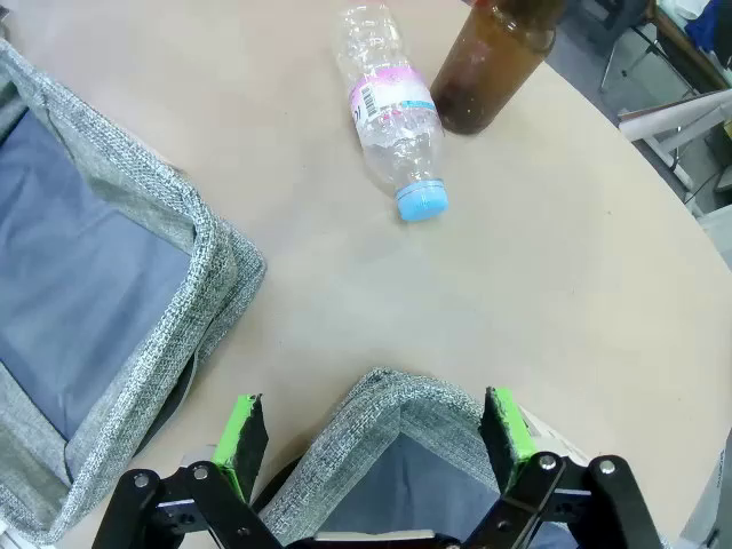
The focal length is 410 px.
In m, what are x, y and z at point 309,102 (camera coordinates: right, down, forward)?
(-0.043, -0.137, 0.288)

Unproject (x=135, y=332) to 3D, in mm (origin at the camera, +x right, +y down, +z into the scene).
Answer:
(-151, 32, 239)

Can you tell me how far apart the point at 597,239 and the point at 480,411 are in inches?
8.37

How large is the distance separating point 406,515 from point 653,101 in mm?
2134

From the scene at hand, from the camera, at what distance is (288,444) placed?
0.251 metres

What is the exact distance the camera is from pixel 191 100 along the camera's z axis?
274 millimetres

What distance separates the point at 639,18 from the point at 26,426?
6.940 feet

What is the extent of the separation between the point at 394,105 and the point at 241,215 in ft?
0.408

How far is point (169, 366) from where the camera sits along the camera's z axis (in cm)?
17.3

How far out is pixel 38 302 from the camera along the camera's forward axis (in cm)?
23.0

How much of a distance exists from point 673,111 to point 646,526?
6.025ft

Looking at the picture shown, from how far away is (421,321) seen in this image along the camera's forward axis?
0.276m

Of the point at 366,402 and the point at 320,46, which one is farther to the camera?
the point at 320,46

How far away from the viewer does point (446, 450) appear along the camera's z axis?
0.252 metres

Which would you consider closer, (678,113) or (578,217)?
(578,217)

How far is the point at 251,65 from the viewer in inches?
11.24

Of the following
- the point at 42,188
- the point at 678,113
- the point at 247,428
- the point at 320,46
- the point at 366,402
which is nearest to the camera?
the point at 247,428

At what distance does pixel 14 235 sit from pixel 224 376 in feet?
0.675

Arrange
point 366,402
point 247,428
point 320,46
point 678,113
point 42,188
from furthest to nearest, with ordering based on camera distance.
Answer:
point 678,113, point 320,46, point 42,188, point 366,402, point 247,428

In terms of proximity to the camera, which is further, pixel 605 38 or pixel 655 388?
pixel 605 38

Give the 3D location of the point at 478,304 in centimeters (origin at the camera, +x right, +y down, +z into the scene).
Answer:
(7.9, 1.5, 28.4)

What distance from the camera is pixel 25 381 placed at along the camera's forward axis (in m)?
0.217

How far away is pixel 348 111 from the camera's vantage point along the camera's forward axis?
0.291 meters
